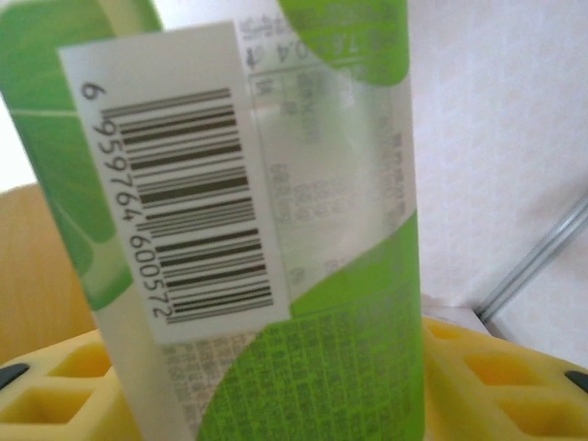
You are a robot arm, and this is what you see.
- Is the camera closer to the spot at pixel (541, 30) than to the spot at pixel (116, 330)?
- no
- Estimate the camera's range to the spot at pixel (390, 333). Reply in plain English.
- The depth is 6.2 cm.
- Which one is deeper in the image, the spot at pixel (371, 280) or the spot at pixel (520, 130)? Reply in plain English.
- I'd go with the spot at pixel (520, 130).
